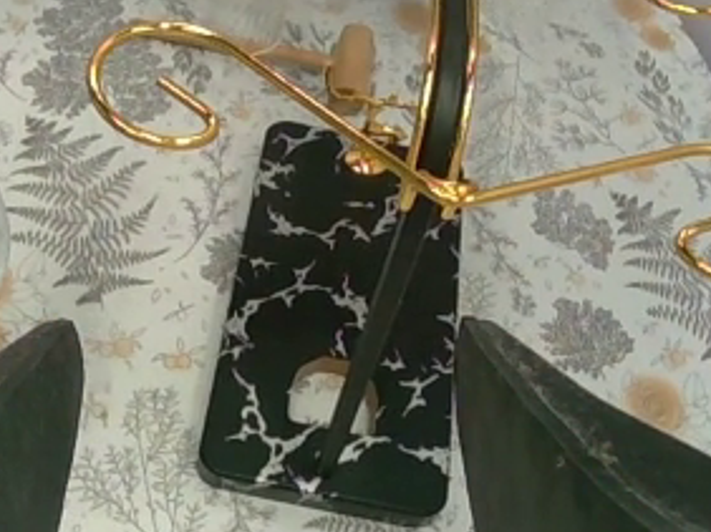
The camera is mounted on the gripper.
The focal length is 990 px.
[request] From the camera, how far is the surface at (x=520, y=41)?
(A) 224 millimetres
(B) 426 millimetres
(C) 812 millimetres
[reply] (C) 812 millimetres
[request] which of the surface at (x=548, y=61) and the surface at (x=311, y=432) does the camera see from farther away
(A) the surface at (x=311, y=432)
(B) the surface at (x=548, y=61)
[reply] (B) the surface at (x=548, y=61)
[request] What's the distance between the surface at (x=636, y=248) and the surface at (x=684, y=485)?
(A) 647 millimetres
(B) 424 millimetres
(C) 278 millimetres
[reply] (A) 647 millimetres
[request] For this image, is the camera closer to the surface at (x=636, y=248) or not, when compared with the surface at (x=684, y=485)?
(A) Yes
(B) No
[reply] (B) No
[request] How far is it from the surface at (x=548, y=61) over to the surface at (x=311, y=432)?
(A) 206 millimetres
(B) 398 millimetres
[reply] (B) 398 millimetres
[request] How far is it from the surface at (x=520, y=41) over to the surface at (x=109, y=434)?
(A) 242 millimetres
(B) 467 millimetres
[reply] (B) 467 millimetres
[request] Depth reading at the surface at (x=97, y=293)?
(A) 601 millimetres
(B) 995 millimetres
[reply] (A) 601 millimetres
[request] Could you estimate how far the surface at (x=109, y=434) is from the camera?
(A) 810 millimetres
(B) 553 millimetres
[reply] (B) 553 millimetres
